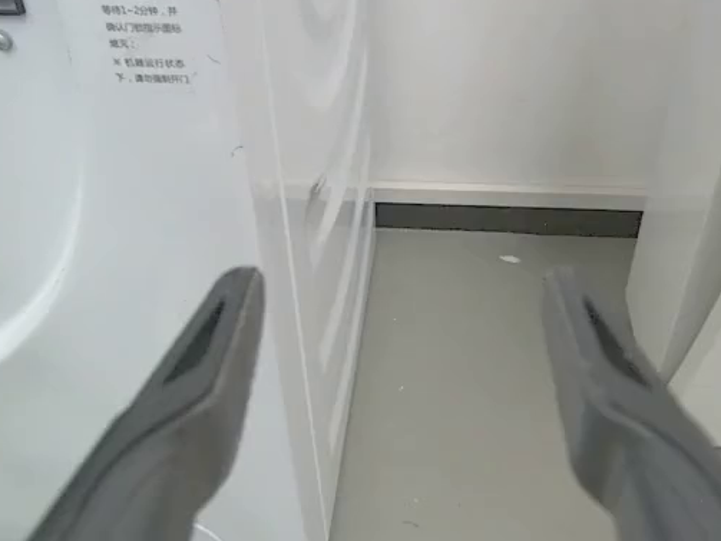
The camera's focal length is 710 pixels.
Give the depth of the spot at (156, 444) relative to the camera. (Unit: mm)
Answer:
81 mm.
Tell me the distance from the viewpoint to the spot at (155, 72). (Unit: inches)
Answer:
11.0 in.
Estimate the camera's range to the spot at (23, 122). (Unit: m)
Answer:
0.327 m.
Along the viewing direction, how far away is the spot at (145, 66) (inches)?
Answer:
11.0 in.
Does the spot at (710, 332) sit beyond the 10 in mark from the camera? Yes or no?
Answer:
Yes.
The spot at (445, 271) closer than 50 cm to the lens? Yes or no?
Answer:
No.
